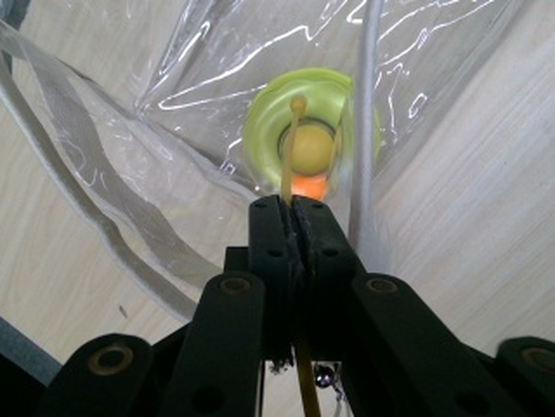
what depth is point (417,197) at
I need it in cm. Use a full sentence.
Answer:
The distance from the camera to point (417,197) is 31cm.
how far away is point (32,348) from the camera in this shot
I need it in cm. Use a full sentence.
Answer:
Point (32,348) sits 128cm from the camera.
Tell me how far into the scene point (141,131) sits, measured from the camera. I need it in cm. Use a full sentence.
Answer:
The estimated depth of point (141,131) from the camera is 33cm.
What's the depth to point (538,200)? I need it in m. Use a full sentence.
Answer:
Point (538,200) sits 0.30m from the camera.
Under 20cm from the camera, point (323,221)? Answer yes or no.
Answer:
yes
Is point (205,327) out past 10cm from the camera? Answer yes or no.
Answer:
no
